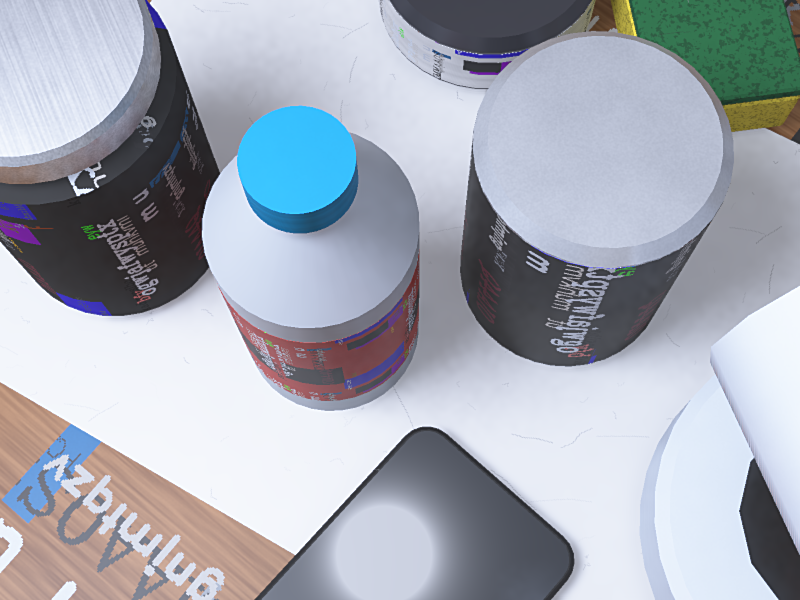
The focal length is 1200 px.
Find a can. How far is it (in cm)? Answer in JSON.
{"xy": [588, 193], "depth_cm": 33.1}
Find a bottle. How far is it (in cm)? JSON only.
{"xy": [317, 258], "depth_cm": 31.7}
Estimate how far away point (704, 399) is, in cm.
38.9
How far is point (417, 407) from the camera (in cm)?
42.4
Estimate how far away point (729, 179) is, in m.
0.335
